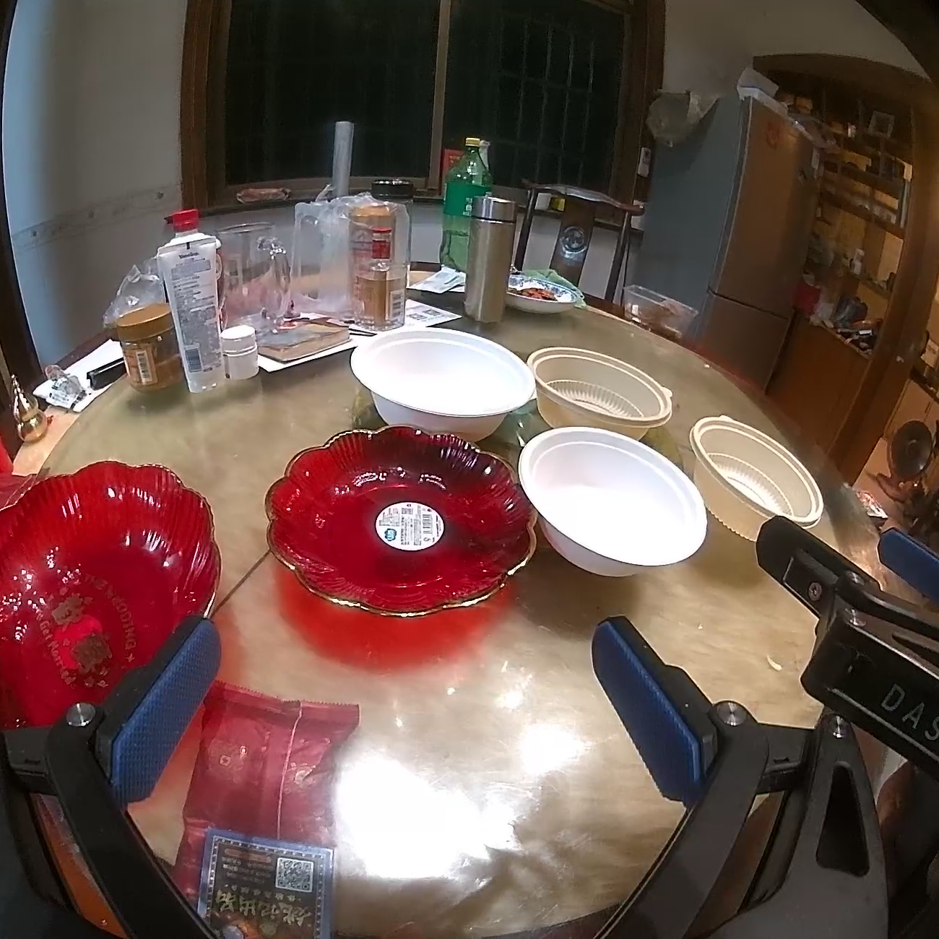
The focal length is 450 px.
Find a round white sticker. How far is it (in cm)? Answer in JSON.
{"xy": [401, 519], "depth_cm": 28.6}
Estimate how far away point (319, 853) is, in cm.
14.2
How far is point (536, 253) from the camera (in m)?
1.434
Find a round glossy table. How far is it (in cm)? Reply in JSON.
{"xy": [483, 758], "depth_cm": 20.2}
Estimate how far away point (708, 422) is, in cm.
33.4
